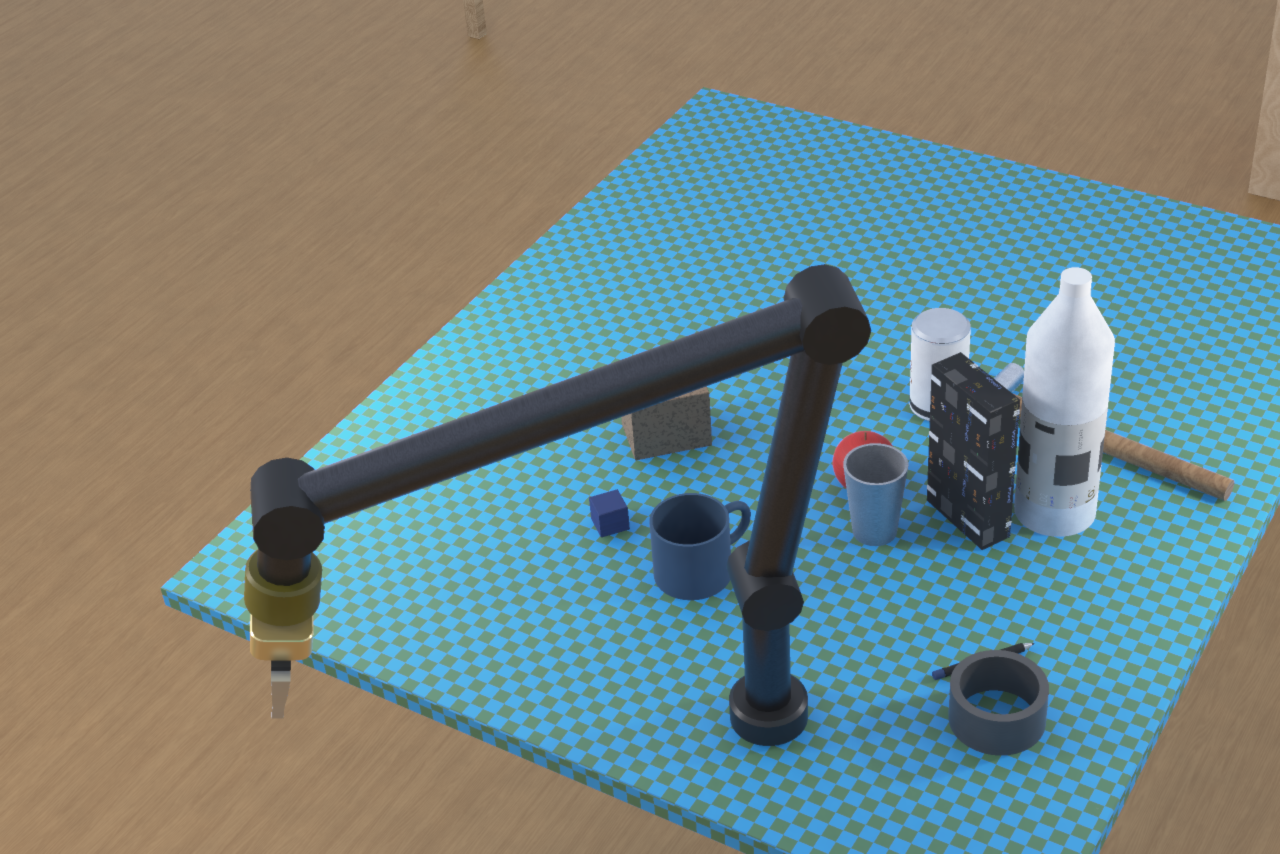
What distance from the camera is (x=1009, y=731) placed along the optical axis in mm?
1875

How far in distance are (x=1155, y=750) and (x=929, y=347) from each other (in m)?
1.147

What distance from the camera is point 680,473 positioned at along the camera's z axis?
7.383ft

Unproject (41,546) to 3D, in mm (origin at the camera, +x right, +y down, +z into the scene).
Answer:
(-1098, 219, 3623)

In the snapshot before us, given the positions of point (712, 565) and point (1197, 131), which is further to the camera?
point (1197, 131)

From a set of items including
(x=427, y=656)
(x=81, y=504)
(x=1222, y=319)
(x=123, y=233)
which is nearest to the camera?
(x=427, y=656)

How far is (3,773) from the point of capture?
3196mm

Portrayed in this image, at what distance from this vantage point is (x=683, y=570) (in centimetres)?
206.3

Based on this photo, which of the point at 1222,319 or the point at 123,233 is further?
the point at 123,233

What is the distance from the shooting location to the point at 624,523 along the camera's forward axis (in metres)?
2.173

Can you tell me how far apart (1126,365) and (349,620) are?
965 mm

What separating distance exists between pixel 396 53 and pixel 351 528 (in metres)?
3.007

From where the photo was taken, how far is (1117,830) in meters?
2.965

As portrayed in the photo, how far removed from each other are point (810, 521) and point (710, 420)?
6.99 inches

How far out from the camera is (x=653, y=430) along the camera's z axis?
225.1cm

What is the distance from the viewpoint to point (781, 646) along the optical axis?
1862 mm

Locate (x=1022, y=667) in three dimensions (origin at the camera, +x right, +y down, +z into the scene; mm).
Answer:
(373, 235, 1927)
